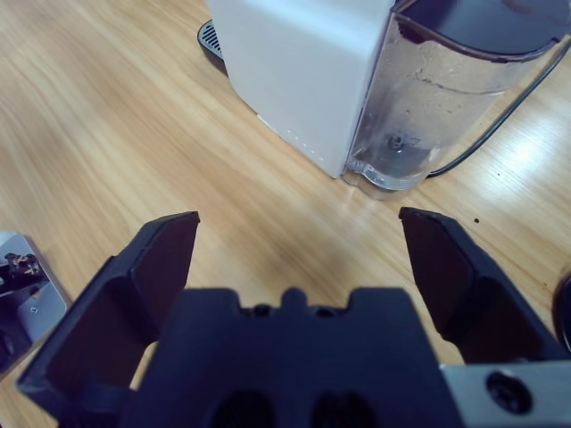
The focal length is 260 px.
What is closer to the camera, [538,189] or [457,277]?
[457,277]

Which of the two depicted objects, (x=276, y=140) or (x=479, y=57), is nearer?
(x=479, y=57)

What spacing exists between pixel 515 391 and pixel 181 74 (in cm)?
41.5

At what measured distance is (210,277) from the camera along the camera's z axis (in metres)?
0.25

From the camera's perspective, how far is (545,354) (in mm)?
55

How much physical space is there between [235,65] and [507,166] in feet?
1.02

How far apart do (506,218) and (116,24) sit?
0.57 metres

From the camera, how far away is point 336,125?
0.21m

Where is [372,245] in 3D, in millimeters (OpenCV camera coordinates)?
(79, 18, 262)

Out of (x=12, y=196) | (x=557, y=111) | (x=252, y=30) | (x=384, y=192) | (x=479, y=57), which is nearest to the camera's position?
(x=479, y=57)

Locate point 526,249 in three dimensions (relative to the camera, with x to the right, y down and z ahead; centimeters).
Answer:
(23.1, 2.2, 25.8)

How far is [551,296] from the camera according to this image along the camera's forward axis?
24.3 centimetres

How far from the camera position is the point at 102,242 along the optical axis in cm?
26.7

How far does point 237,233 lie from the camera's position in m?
0.27

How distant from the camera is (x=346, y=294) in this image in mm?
248

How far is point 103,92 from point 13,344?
0.30m

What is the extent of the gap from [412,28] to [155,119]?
0.968ft

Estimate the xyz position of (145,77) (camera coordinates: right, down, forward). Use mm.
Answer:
(-190, -195, 341)

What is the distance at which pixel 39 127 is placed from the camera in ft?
1.04

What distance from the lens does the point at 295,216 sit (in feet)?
0.90

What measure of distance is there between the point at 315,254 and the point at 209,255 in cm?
10.5

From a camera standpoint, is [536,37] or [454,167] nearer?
[536,37]

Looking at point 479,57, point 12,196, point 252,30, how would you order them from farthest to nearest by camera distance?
point 12,196 → point 252,30 → point 479,57
